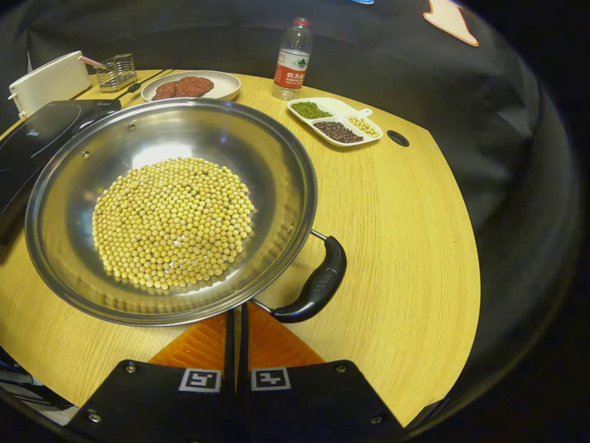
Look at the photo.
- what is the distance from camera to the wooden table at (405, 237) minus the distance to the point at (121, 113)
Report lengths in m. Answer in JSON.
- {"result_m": 0.111}
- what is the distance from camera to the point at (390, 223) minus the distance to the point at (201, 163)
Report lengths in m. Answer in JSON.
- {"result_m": 0.062}
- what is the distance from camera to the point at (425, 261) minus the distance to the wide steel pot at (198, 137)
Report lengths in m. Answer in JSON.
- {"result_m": 0.046}
